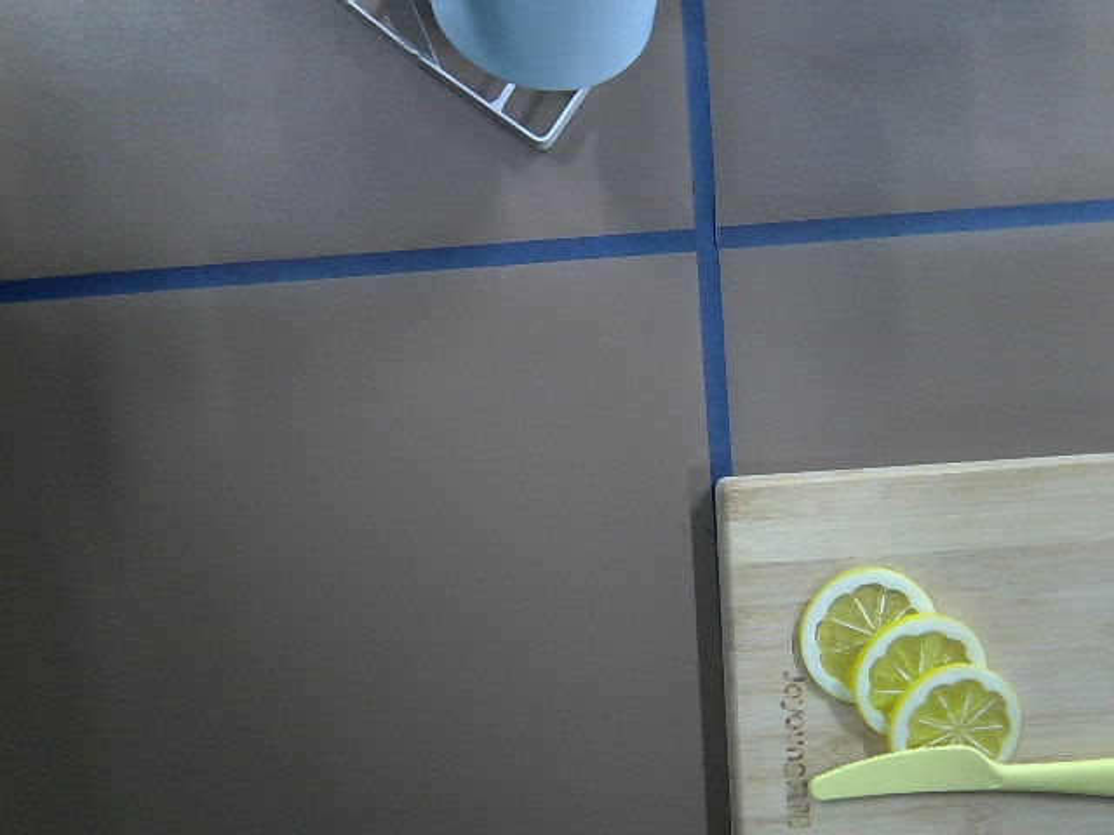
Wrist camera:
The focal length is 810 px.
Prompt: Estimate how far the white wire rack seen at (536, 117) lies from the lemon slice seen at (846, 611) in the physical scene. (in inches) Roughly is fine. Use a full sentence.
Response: In the real scene, the lemon slice seen at (846, 611) and the white wire rack seen at (536, 117) are separated by 10 inches, point to point.

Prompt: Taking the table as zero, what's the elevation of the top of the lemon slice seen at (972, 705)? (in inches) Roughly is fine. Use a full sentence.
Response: Measured up from the table, the highest point of the lemon slice seen at (972, 705) is at 1 inch.

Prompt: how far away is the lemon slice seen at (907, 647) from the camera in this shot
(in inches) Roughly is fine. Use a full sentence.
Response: Measured from the camera, the lemon slice seen at (907, 647) is 14 inches away.

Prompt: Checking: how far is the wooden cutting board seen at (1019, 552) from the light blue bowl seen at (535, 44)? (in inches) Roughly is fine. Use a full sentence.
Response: The Euclidean distance from the wooden cutting board seen at (1019, 552) to the light blue bowl seen at (535, 44) measures 11 inches.

